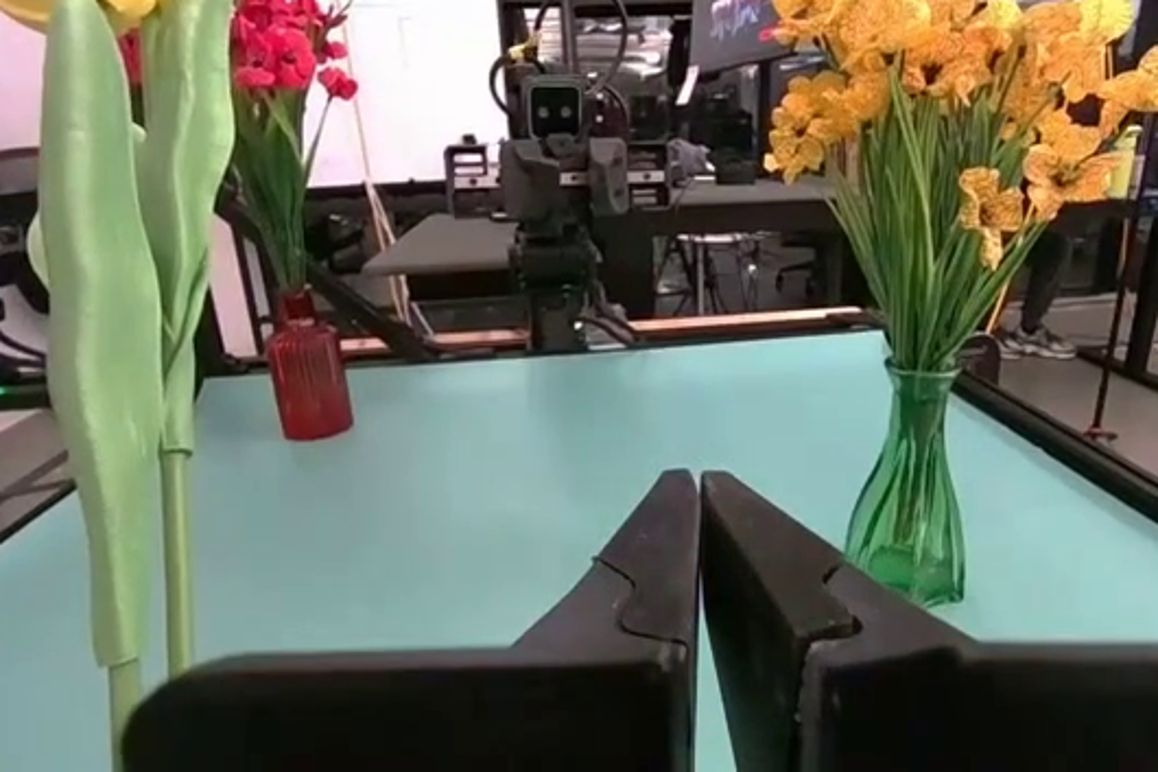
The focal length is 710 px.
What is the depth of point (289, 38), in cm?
46.2
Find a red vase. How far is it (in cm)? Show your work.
Pixel: (306, 375)
Edges: (291, 294), (320, 438)
Apparent span = √((320 − 291)² + (438 − 294)²) = 147 px
True span ≈ 12.1 cm
Distance = focal length × true span / apparent span = 710 × 12.1 / 147 = 58.4 cm
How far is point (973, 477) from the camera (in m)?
0.503
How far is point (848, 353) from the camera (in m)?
0.765
